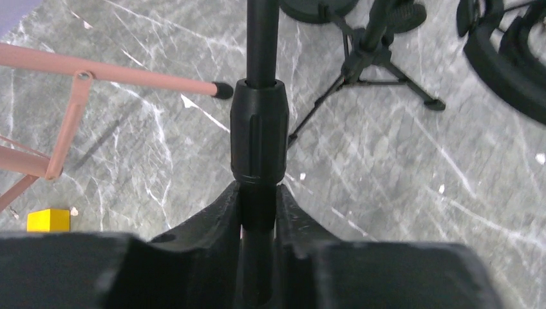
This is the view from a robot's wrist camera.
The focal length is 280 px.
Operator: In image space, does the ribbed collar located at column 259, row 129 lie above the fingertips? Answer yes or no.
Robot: Yes
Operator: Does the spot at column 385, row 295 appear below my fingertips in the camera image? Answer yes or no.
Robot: Yes
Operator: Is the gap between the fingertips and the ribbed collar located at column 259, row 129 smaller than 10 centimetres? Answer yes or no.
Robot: Yes
